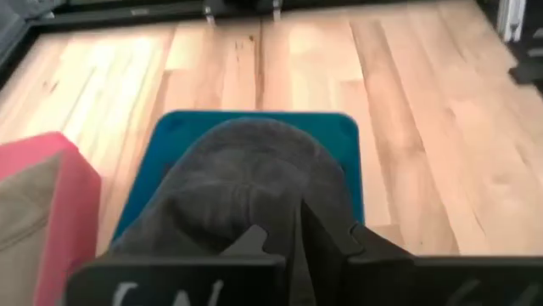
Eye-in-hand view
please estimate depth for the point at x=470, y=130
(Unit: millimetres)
304 mm.
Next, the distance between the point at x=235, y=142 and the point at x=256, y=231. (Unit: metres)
0.151 m.
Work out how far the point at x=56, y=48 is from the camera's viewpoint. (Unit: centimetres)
45.3 cm.
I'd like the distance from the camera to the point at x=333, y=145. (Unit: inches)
9.9 in.
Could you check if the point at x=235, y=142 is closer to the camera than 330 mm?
Yes.
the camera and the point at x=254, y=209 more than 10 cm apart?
Yes.
